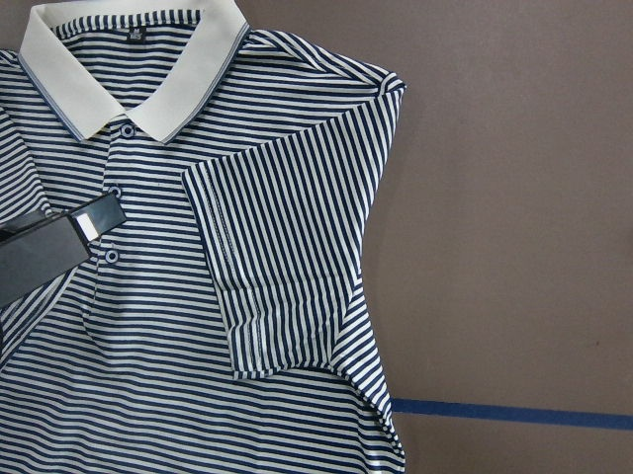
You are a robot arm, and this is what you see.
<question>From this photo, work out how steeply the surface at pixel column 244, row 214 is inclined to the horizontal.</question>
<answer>1 deg</answer>
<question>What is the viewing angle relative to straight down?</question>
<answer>8 deg</answer>
